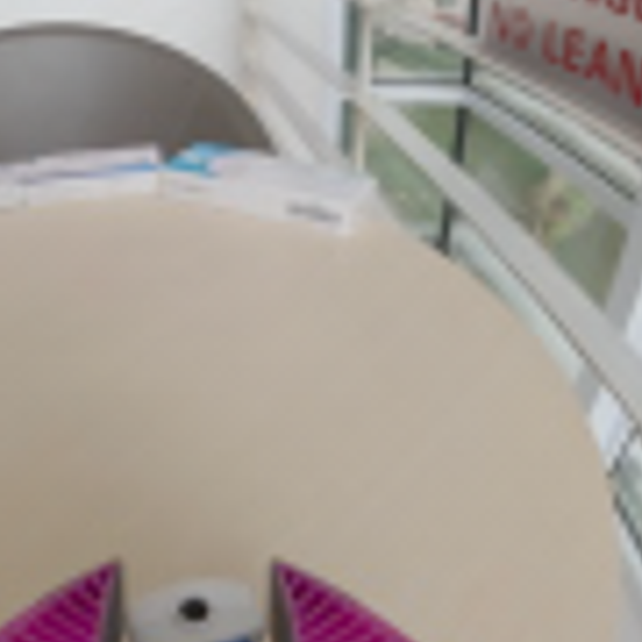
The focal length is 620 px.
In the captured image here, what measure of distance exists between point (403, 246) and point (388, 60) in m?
2.288

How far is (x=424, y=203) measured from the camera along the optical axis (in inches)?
114.81

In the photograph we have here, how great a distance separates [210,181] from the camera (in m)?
0.458

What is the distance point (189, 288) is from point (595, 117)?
0.358 metres

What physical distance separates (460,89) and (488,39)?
2.118m

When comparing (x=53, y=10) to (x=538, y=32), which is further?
(x=53, y=10)

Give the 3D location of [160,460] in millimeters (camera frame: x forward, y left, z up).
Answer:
(255, 67, -59)

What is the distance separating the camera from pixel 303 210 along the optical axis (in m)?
0.445

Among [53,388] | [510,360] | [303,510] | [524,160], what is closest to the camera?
[303,510]

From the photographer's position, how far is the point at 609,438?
1813mm

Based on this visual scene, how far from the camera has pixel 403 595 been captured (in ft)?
0.701

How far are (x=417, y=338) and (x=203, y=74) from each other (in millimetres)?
845

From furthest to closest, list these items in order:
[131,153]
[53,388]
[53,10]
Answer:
[53,10]
[131,153]
[53,388]

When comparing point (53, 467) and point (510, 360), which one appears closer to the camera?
point (53, 467)

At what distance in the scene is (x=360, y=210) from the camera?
456 millimetres

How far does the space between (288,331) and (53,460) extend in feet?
0.475

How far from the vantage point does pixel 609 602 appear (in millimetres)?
213

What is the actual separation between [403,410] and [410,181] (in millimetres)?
2646

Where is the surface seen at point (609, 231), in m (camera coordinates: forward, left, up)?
(1.851, -0.947, 0.284)

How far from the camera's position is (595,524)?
24.7 cm

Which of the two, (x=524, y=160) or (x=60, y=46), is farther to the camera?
(x=524, y=160)

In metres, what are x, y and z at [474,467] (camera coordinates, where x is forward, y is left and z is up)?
(0.271, -0.071, -0.064)

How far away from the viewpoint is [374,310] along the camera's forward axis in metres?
0.365
